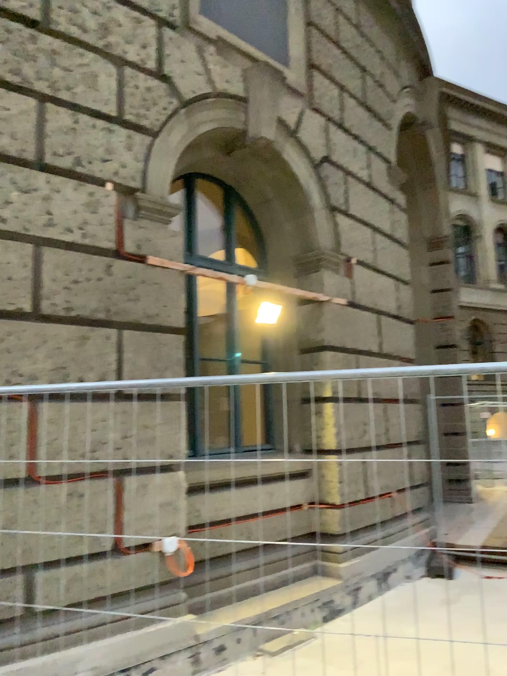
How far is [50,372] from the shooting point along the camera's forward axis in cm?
357

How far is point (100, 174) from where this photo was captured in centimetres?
405

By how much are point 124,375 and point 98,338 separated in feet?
1.03

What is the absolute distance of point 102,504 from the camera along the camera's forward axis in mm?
3590

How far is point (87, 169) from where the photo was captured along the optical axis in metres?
3.98

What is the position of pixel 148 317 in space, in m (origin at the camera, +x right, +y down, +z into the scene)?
(-0.77, -0.10, 4.12)

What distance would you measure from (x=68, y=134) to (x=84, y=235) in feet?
2.36

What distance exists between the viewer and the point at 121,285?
13.1ft

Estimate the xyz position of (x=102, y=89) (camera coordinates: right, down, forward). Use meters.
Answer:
(-1.10, -1.78, 4.14)

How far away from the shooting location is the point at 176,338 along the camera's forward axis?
14.1 ft

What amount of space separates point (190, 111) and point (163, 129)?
381 millimetres

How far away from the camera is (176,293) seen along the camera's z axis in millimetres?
4336

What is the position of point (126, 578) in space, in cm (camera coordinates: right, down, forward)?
(-80, 158, 359)

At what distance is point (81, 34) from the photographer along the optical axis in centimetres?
407

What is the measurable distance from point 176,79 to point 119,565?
372cm

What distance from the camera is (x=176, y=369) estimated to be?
4.32m
